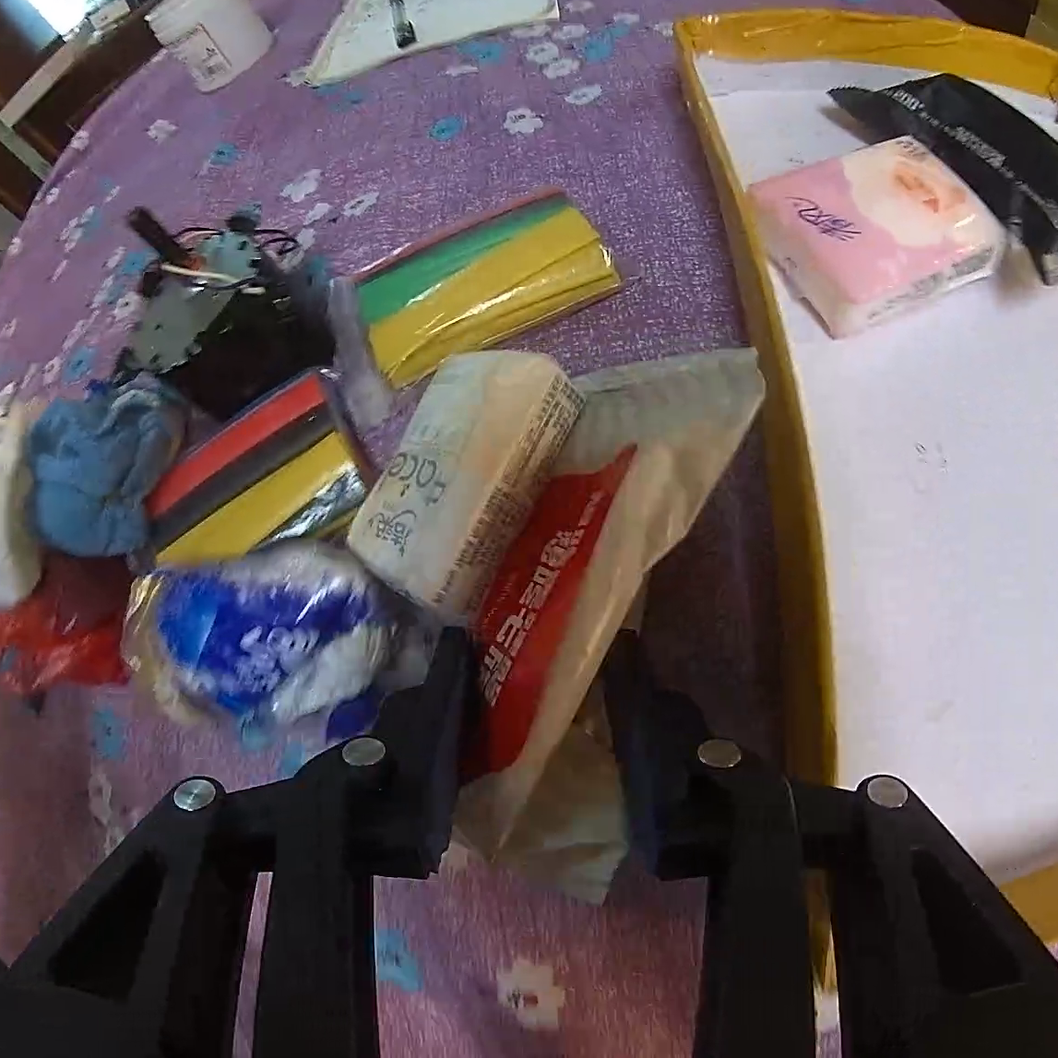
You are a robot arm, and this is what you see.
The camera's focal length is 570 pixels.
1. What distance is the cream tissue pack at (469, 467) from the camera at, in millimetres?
126 mm
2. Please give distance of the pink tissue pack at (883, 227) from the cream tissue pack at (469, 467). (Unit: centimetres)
14 cm
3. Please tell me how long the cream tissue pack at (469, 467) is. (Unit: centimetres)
6 cm
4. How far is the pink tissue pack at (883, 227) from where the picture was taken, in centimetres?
13 cm
